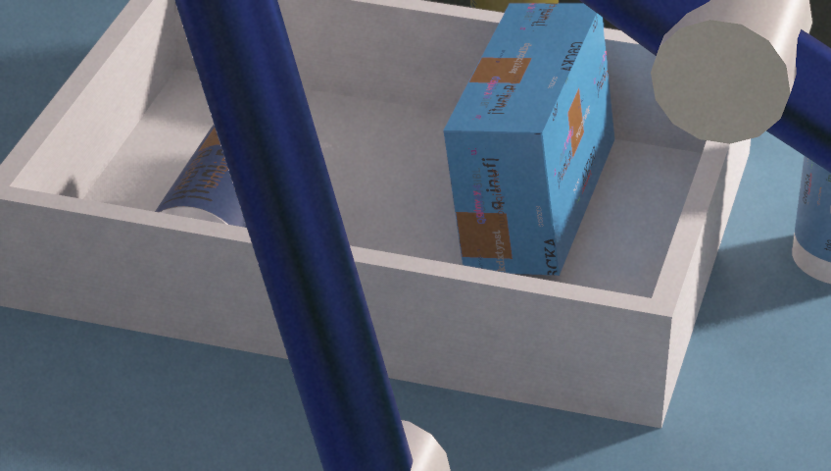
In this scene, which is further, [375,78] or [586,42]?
[375,78]

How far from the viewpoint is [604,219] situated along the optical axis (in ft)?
5.098

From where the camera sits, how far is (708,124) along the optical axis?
37.50 inches

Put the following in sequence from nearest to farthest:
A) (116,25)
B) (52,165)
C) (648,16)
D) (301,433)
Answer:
(648,16), (301,433), (52,165), (116,25)

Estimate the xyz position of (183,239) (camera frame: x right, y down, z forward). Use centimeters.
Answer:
(-12.9, 0.2, 140.6)

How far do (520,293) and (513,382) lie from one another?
0.060 metres

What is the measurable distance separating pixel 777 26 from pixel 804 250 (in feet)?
1.924

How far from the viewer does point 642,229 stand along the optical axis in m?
1.546

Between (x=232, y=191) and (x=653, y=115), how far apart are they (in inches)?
12.14

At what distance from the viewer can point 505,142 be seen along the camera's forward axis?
1445 mm

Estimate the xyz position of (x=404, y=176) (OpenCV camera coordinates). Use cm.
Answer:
(-0.7, -3.7, 159.0)

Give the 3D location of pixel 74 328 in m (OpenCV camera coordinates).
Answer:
(-0.196, 0.053, 1.452)

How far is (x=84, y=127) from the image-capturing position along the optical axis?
1.541 meters

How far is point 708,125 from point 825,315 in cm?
54.9

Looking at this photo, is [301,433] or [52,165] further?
[52,165]

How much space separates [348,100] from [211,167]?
215mm

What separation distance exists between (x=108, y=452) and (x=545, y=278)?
0.969ft

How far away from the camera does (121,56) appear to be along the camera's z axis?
1584mm

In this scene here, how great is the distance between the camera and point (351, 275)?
108.2 cm

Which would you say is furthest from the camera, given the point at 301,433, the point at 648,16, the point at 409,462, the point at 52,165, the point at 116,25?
the point at 116,25

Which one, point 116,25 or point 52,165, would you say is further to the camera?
point 116,25

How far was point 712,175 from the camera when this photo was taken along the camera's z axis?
1464mm

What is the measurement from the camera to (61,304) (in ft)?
4.775
